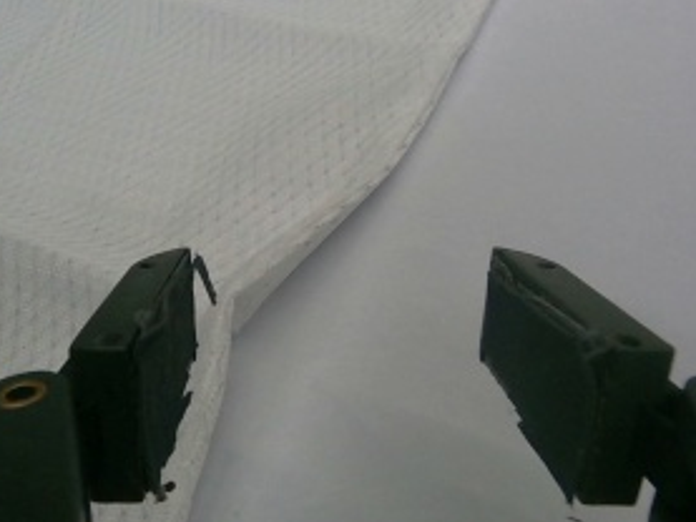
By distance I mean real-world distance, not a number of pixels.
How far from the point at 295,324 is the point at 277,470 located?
0.043m

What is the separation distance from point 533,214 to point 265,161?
0.316 ft

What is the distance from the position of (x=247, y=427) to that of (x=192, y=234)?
7.1cm

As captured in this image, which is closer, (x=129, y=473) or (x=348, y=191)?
(x=129, y=473)

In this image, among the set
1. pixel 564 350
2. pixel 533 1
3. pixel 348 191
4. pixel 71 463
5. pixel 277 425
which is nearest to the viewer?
pixel 71 463

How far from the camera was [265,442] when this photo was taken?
0.146 meters

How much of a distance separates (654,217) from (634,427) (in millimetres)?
137

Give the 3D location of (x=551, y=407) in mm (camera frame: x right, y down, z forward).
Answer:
(29, 21, 83)

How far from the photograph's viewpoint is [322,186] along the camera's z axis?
196mm

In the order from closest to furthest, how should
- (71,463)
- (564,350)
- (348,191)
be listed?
(71,463)
(564,350)
(348,191)

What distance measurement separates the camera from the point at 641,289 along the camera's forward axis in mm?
175

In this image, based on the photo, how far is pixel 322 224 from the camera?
0.183 meters

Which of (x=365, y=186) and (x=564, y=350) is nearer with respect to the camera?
(x=564, y=350)

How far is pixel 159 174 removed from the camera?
0.651ft

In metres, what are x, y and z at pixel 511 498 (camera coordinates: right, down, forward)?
(0.040, 0.059, 0.140)

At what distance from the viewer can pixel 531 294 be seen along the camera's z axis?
8.9 centimetres

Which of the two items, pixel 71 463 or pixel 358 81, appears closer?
pixel 71 463

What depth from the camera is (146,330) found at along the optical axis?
0.075 meters

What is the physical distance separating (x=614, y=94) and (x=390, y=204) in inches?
4.13

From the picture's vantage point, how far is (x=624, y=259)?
181mm

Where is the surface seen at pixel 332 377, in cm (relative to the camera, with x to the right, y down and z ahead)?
(-0.5, 3.3, 15.7)

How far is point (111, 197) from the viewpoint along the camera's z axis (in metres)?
0.192

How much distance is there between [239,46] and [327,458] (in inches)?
7.17
